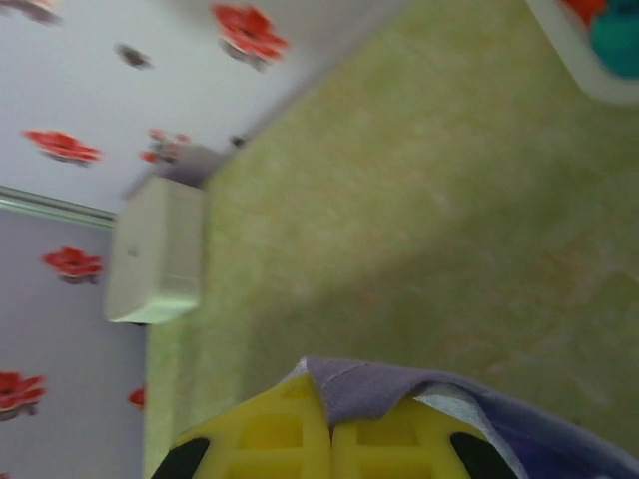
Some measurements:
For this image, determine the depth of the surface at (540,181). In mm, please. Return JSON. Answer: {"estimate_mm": 347}
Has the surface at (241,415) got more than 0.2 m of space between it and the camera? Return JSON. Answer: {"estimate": false}
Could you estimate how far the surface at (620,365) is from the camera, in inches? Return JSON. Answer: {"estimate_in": 11.1}
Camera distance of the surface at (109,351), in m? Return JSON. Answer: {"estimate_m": 0.840}
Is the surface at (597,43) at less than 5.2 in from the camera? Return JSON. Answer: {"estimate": false}
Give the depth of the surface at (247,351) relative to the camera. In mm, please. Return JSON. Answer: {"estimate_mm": 588}
